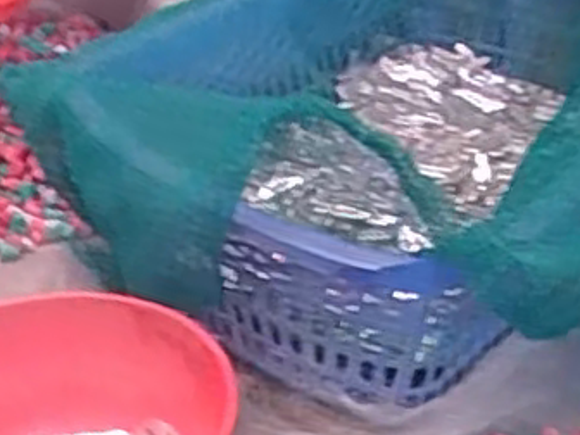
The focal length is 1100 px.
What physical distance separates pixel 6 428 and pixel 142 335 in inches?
4.11

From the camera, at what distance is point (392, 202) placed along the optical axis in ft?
2.548

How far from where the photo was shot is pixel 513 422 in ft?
2.158

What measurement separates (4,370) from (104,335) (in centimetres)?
6.0

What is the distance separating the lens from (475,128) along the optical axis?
0.852 meters

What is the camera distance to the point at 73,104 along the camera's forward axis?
67.5 cm

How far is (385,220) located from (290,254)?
196mm

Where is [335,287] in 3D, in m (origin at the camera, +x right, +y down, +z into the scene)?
(0.025, 0.038, 0.592)

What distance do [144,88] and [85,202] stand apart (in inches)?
3.19

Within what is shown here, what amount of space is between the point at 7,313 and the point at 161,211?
0.103m

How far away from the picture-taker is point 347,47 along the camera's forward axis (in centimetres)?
90.7

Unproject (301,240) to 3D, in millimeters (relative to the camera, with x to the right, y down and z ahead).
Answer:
(6, 12, 570)

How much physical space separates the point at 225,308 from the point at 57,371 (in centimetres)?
11.3

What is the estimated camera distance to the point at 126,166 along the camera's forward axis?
62.9cm

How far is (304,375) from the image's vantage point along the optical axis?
67.8 centimetres

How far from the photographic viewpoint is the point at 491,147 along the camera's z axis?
829 mm

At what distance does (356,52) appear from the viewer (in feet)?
2.988

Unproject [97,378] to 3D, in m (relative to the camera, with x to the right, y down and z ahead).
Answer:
(-0.114, 0.096, 0.649)
